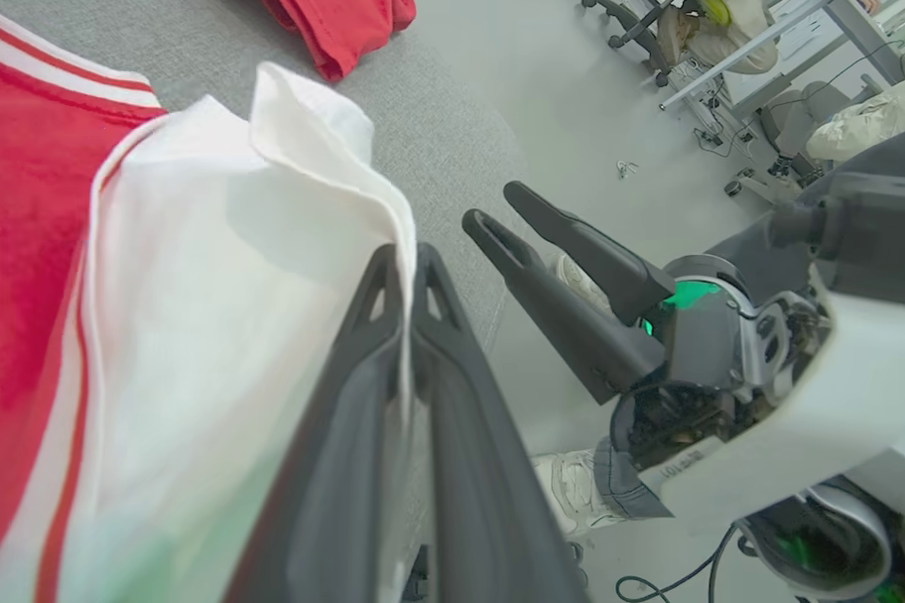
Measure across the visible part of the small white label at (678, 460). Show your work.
Physical size ≈ 2.5 cm
Edge pixels: (647, 485), (711, 436)
Apparent size = sqrt((711 - 647)^2 + (485 - 436)^2) = 81 px
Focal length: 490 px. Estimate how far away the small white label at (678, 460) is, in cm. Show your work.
Depth = focal length * physical size / apparent size = 490 * 2.5 / 81 = 15.1 cm
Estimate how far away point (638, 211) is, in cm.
148.6
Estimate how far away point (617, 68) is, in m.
2.114
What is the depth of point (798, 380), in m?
0.124
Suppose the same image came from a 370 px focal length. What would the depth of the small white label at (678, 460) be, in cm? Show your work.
Depth = focal length * physical size / apparent size = 370 * 2.5 / 81 = 11.4 cm
